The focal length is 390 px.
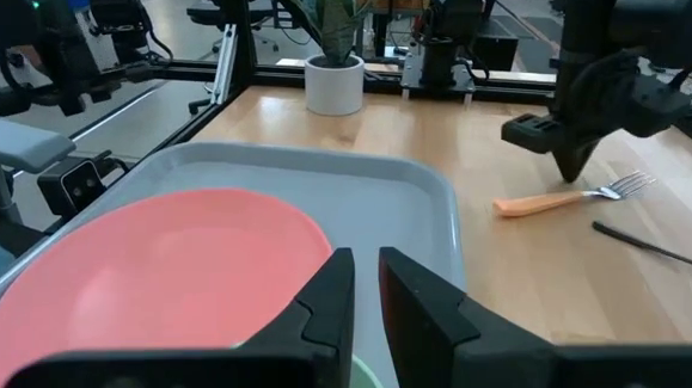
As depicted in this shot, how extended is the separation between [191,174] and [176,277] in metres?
0.18

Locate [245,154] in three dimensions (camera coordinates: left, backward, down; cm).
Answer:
(12.6, -48.5, -4.9)

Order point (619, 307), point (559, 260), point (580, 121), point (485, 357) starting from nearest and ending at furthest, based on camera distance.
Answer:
point (485, 357)
point (619, 307)
point (559, 260)
point (580, 121)

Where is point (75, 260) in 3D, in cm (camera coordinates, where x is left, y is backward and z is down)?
(22.3, -31.1, 5.5)

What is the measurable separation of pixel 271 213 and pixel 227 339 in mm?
137

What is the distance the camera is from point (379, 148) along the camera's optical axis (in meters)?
0.53

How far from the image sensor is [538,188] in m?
0.46

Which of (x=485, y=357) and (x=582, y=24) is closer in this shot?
(x=485, y=357)

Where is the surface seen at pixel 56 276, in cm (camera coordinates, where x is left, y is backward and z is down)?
(22.6, -29.3, 6.4)

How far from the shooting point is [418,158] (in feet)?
1.68

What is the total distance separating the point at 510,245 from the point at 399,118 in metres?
0.31

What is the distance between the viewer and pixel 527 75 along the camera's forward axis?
0.77 meters

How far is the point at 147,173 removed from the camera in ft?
1.45

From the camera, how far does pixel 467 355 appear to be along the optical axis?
2.23 inches

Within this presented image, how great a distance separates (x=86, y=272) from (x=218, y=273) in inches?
4.16

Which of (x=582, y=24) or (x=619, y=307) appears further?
(x=582, y=24)

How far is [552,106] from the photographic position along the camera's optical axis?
0.43 meters

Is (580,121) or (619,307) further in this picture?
(580,121)

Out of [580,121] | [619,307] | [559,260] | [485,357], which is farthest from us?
[580,121]

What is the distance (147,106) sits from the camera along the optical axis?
2.86 metres

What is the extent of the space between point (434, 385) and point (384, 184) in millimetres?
387

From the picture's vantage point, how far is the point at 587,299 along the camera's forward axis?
0.31 meters

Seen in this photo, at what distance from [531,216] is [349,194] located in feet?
0.63
